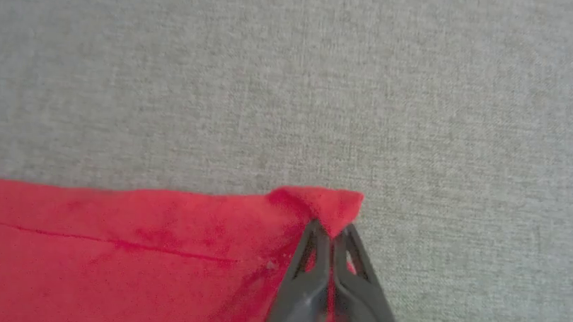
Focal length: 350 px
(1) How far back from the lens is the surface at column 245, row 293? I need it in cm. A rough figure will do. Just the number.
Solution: 11
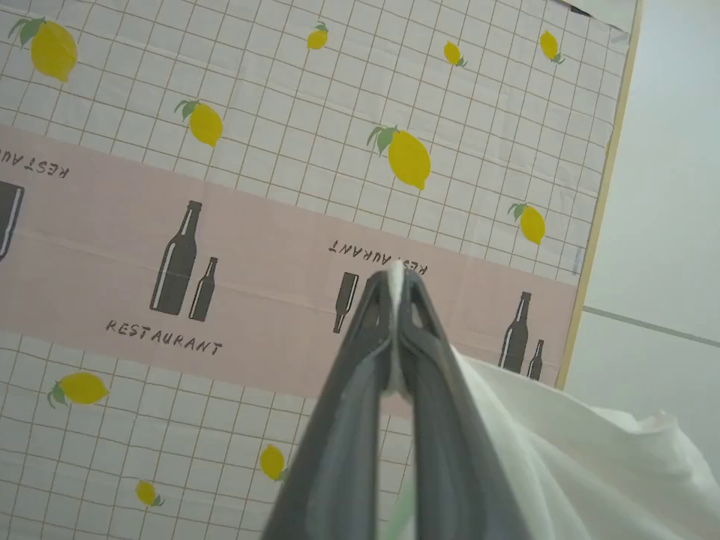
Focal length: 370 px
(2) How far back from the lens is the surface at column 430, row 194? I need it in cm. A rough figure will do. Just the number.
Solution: 68
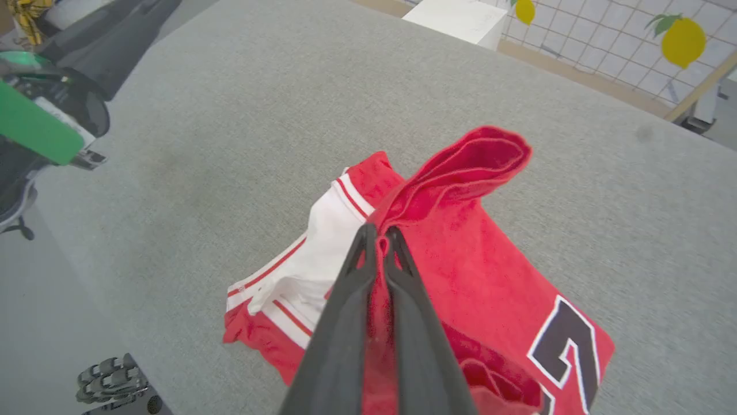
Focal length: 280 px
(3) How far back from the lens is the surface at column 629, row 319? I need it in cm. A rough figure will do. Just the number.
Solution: 19
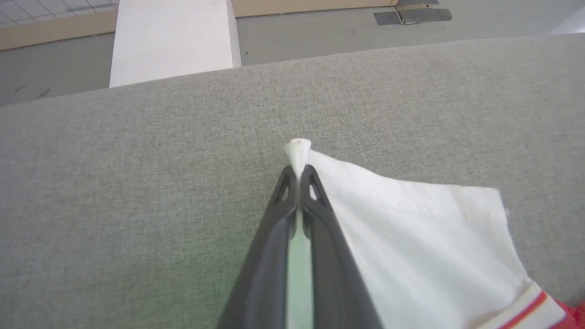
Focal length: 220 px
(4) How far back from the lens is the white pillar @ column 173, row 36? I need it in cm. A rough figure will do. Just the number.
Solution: 41
